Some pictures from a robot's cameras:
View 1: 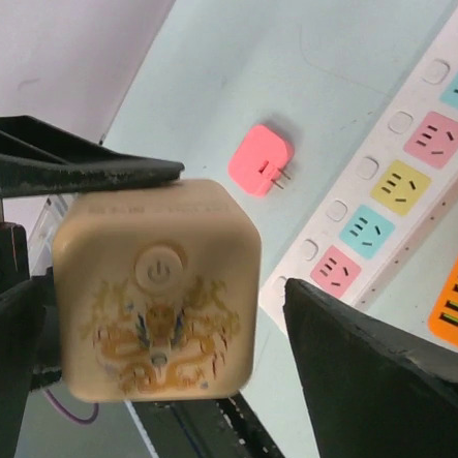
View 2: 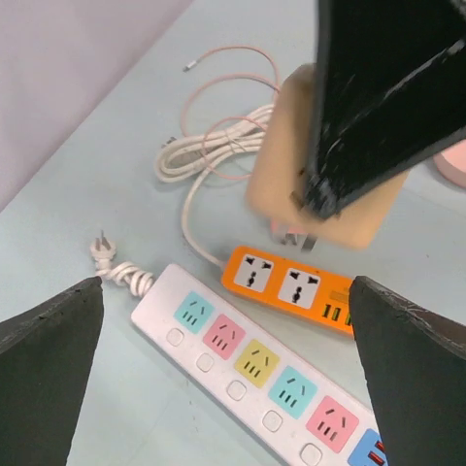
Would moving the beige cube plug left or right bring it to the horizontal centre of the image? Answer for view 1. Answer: right
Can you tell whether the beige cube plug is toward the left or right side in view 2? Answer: right
